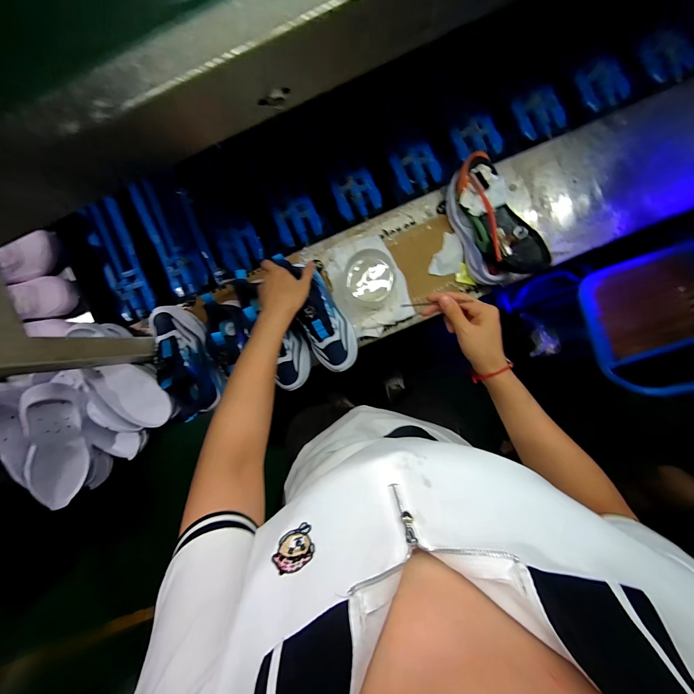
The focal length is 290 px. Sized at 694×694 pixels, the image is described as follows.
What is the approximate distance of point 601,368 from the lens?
2.814 feet

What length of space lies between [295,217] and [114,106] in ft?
1.350

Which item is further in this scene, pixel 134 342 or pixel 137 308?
pixel 137 308

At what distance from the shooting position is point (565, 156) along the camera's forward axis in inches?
23.79

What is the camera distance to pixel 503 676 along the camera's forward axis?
14.0 centimetres

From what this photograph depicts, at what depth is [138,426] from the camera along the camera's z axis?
1.910 feet

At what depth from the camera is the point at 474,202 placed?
54.5 cm

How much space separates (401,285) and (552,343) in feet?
2.218

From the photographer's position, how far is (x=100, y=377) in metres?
0.567

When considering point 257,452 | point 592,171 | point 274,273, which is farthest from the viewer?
point 592,171

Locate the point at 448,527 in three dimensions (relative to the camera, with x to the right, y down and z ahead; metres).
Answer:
(0.073, 0.129, 0.210)

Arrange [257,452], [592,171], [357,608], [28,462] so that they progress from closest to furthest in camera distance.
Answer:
[357,608] < [257,452] < [28,462] < [592,171]

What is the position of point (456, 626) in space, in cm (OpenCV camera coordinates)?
(6.1, 15.5, 16.3)

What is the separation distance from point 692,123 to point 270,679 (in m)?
1.102

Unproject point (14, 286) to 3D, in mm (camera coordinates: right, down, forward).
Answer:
(-655, -119, 580)

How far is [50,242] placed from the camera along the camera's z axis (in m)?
0.628

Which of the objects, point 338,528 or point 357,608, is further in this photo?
point 338,528

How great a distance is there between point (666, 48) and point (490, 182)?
0.541 m

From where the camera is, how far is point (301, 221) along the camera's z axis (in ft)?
2.121

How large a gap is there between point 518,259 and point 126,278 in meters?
0.852

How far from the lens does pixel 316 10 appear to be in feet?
0.770

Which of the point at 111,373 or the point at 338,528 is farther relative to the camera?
the point at 111,373

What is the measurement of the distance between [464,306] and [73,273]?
32.11 inches
